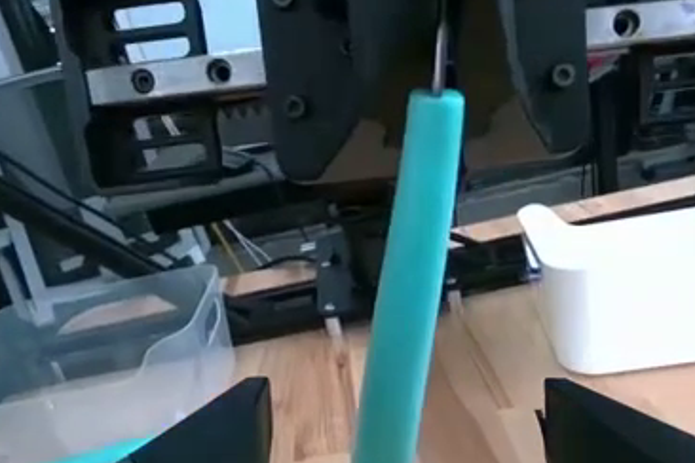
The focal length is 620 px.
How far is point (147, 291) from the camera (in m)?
0.532
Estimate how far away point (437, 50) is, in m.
0.101
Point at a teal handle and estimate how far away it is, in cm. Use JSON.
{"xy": [426, 192], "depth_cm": 9.7}
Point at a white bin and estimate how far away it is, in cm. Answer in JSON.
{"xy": [692, 285], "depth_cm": 36.4}
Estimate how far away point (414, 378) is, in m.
0.107
